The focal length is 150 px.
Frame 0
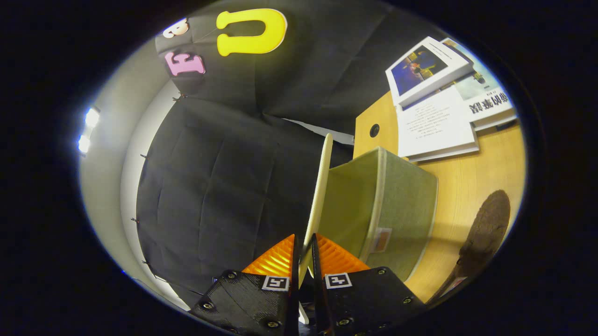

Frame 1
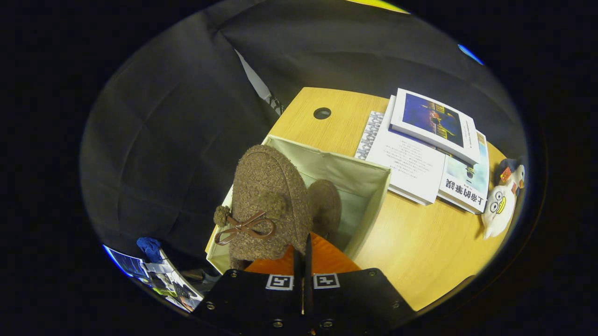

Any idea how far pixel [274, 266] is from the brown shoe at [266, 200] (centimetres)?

about 5.8 centimeters

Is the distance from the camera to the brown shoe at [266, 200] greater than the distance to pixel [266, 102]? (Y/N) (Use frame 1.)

N

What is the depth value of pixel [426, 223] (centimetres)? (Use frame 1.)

about 24.3 centimeters

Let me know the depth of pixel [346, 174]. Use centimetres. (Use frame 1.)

about 24.3 centimeters

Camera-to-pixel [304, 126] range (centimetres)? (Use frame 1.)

about 45.0 centimeters

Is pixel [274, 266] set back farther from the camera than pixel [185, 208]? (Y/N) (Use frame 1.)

N

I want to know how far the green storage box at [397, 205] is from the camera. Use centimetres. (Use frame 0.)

about 17.7 centimeters

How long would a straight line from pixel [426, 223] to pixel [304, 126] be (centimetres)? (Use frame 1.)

about 45.2 centimeters

